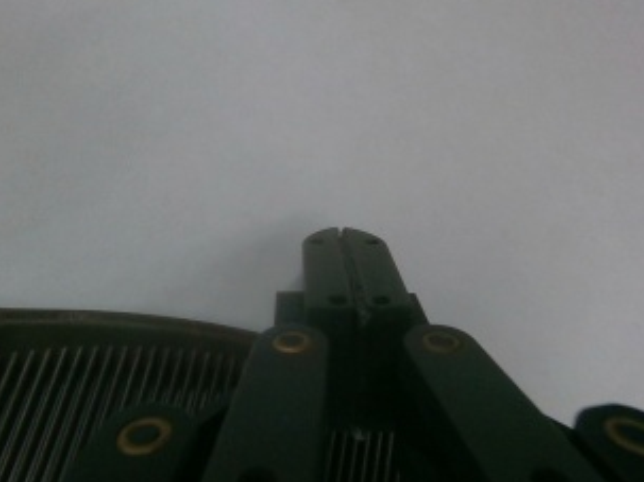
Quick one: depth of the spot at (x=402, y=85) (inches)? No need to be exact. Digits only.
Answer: 6
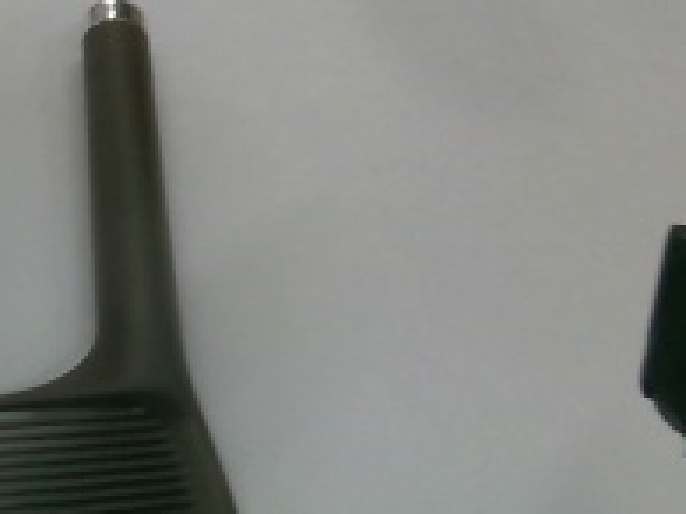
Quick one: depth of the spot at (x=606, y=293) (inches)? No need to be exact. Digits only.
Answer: 9
